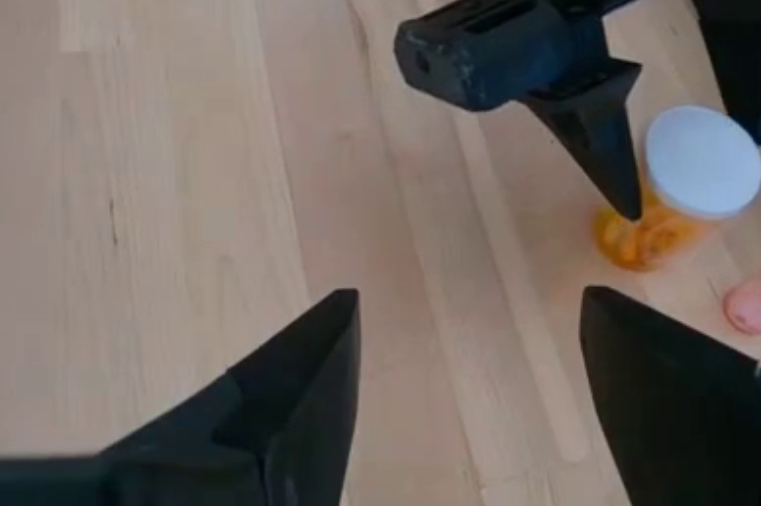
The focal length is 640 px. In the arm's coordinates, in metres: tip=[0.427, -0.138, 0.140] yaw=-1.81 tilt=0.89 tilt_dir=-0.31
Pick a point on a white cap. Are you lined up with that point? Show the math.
White cap: pixel (705, 163)
Where the gripper would land, going straight down: (419, 463)
Offset right in the image ≈ 0.097 m
Offset up in the image ≈ 0.093 m
Image right, in the arm's axes = (cos(yaw), sin(yaw)) = (cos(-1.81), sin(-1.81)) = (-0.237, -0.972)
Image up, in the arm's axes = (-sin(yaw), cos(yaw)) = (0.972, -0.237)
Move = offset right · image right + offset up · image up = 0.097 · (-0.237, -0.972) + 0.093 · (0.972, -0.237) = (0.067, -0.116) m
Target = tip + move = (0.427, -0.138) + (0.067, -0.116) = (0.494, -0.254) m
Length of the move = √(0.067² + (-0.116)²) = 0.134 m
Lined up (within 0.02 m)? 0.134 ≥ 0.02, so no
